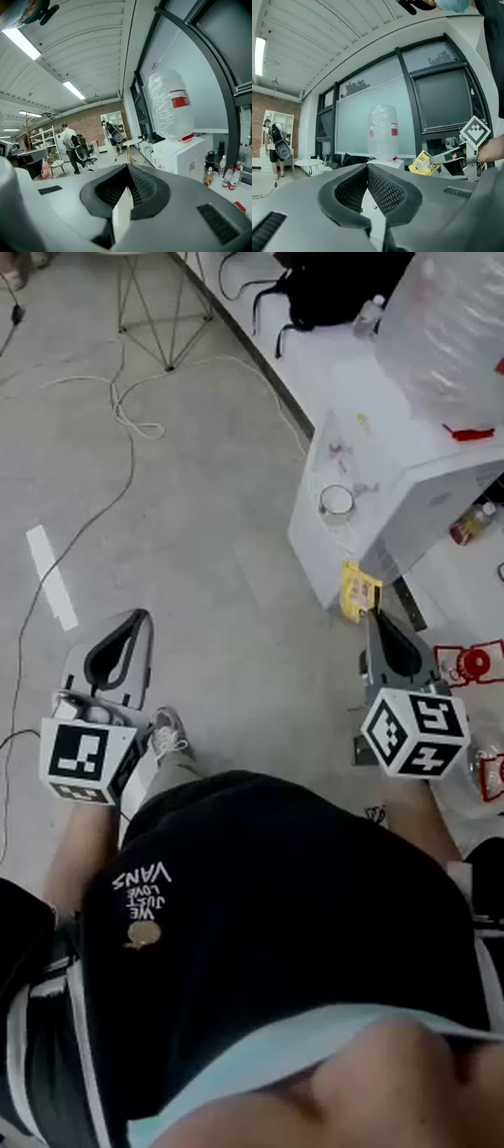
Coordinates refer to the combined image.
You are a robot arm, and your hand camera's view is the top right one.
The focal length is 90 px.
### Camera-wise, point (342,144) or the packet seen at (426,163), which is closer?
the packet seen at (426,163)

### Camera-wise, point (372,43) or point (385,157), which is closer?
point (385,157)

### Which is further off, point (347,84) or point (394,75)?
point (347,84)

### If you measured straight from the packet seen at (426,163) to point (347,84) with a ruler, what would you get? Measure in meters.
2.45m

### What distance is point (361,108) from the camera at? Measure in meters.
1.70m

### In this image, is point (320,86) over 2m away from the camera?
yes

